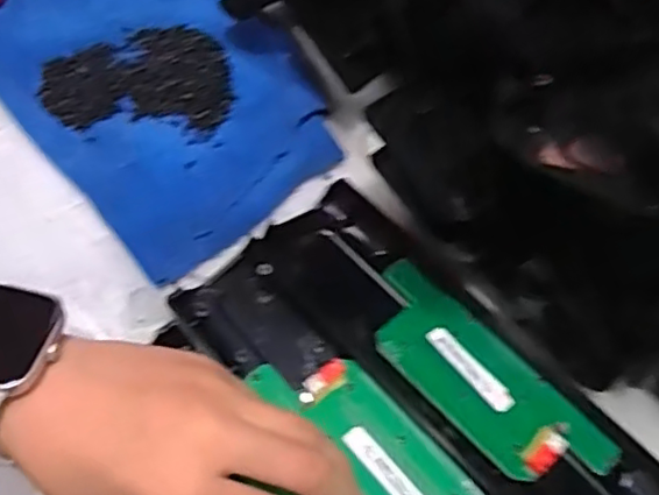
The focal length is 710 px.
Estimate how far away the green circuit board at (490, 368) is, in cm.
34.5
